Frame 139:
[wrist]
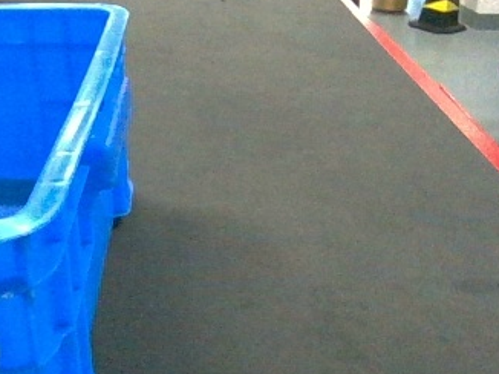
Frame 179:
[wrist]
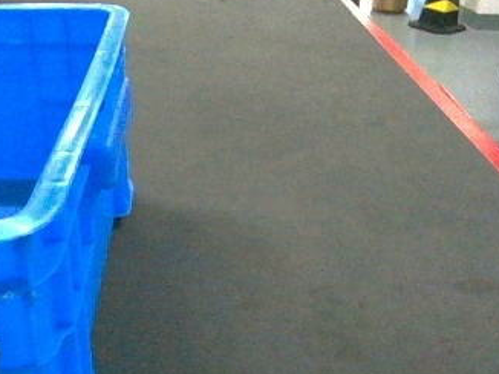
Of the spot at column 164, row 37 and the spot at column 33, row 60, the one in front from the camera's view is the spot at column 33, row 60.
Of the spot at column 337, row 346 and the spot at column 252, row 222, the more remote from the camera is the spot at column 252, row 222.
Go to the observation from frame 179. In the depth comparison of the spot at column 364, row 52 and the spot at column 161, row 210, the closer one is the spot at column 161, row 210.
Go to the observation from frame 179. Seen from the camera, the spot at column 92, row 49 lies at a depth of 0.500m.
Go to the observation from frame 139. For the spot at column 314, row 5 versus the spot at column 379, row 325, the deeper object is the spot at column 314, row 5.
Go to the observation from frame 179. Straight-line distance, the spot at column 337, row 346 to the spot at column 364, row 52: 0.718m.
